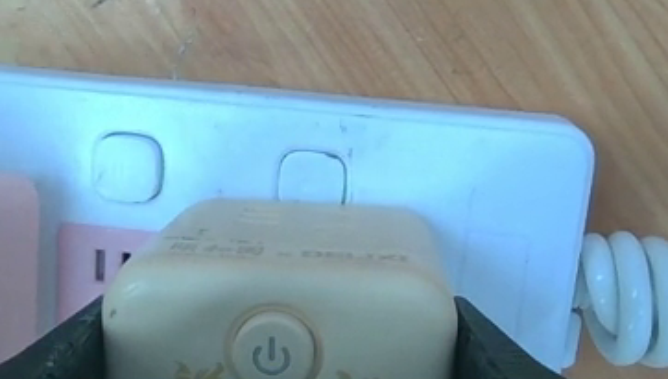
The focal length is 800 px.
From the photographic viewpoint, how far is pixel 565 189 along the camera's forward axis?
0.173 metres

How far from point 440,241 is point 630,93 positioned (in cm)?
6.4

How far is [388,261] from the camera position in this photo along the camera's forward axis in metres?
0.127

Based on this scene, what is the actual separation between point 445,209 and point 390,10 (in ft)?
0.180

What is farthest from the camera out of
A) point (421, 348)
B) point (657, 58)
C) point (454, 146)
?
point (657, 58)

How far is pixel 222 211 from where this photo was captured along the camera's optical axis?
0.162m

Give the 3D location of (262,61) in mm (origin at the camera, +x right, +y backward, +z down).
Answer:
(-18, -203, -32)

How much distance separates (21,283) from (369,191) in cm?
7.8

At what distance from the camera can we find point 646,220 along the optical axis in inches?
7.97

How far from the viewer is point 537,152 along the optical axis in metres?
0.172

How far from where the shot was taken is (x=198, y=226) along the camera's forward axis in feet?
0.486

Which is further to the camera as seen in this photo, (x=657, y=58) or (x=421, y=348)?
(x=657, y=58)

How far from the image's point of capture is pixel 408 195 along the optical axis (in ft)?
0.575

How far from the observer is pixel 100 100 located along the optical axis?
0.177 metres

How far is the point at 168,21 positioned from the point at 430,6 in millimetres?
66

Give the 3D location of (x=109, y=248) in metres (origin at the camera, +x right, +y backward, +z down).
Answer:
(-0.052, -0.182, 0.014)

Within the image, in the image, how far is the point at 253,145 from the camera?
0.578 feet

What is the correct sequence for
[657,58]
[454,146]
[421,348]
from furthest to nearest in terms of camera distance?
1. [657,58]
2. [454,146]
3. [421,348]

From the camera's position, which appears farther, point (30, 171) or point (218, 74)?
point (218, 74)

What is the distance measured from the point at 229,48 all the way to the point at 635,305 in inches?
4.54

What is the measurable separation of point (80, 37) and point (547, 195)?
0.406ft

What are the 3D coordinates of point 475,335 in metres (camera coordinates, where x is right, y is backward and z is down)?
(0.021, -0.120, 0.022)

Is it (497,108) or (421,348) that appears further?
(497,108)
